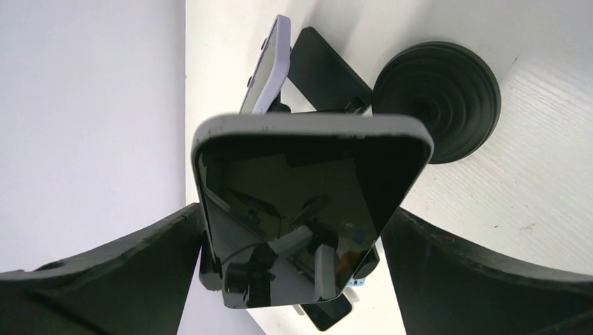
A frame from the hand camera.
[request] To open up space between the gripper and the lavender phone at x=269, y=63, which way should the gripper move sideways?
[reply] Right.
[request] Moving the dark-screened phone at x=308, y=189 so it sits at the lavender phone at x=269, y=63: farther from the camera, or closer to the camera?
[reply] Farther.
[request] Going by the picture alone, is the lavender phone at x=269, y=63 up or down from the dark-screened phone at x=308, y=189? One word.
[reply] Up.
